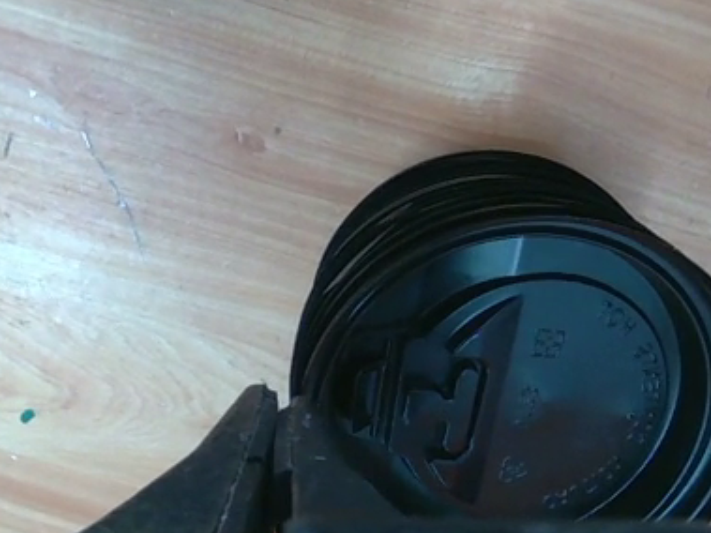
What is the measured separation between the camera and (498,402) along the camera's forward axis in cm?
16.8

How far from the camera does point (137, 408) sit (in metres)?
0.254

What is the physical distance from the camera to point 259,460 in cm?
10.6

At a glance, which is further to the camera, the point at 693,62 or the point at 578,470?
the point at 693,62

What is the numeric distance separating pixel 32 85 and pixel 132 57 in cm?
3.1

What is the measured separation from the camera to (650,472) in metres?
0.173

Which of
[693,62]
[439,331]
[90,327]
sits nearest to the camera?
[439,331]

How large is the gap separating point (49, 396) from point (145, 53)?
0.113 metres

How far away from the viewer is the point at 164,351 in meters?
0.248

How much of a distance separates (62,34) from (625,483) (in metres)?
0.185

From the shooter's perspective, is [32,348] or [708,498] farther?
[32,348]

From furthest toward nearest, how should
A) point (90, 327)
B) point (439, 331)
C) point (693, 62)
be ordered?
point (90, 327) → point (693, 62) → point (439, 331)

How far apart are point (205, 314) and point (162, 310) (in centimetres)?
1.3

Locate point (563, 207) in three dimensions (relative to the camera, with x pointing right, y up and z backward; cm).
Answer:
(4.4, 1.2, -17.5)

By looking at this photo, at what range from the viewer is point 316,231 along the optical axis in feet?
0.774

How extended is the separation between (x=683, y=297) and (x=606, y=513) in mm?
51

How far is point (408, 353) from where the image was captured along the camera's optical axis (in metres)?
0.165

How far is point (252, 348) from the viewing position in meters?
0.247

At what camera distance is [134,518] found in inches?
3.33

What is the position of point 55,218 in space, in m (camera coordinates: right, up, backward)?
(-0.090, 0.014, -0.237)

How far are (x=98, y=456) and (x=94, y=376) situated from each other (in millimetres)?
29

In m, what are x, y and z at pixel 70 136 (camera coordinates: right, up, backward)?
(-0.083, 0.038, -0.230)
